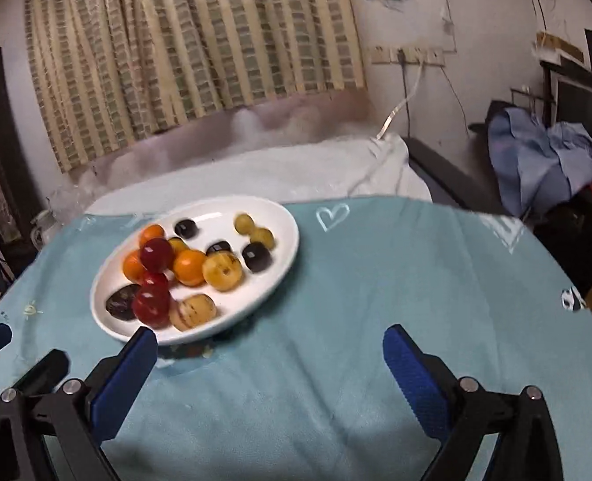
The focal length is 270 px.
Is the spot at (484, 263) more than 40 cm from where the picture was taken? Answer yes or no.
no
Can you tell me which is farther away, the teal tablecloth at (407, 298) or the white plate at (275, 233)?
the white plate
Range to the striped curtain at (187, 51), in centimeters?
73.4 cm
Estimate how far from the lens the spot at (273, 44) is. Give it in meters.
0.797 m
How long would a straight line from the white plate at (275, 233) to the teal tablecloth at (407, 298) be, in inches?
6.8 in
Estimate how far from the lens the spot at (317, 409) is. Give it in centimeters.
15.5 cm
